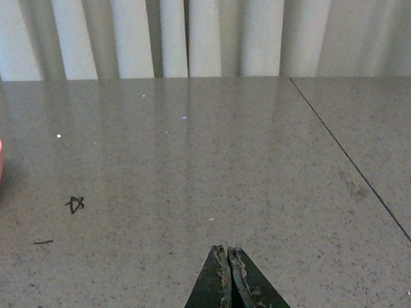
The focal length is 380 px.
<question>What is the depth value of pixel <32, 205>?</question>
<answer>36.4 centimeters</answer>
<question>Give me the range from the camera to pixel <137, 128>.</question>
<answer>52.7 centimeters</answer>
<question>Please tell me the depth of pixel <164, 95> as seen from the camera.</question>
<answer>63.5 centimeters</answer>
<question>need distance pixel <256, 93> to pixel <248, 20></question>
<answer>15.3 centimeters</answer>
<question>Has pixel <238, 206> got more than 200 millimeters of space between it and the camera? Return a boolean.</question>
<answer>True</answer>
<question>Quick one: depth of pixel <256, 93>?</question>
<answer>64.7 centimeters</answer>
